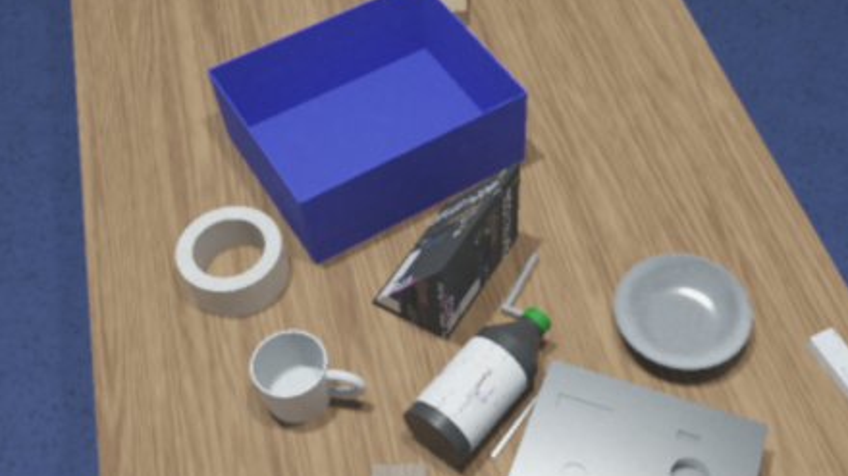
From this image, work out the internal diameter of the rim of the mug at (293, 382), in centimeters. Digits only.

6.8

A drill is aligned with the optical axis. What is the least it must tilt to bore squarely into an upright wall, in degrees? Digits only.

53

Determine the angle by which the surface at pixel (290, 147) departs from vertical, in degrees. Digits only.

90

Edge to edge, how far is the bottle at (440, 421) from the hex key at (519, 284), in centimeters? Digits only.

1.8

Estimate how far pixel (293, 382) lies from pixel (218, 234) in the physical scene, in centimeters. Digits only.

19.1

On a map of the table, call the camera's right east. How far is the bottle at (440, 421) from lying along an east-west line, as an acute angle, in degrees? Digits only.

50

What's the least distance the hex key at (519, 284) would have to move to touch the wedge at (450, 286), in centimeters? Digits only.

2.5

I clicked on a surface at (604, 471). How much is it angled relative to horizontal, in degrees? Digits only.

0

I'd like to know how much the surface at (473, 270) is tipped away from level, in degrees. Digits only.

90

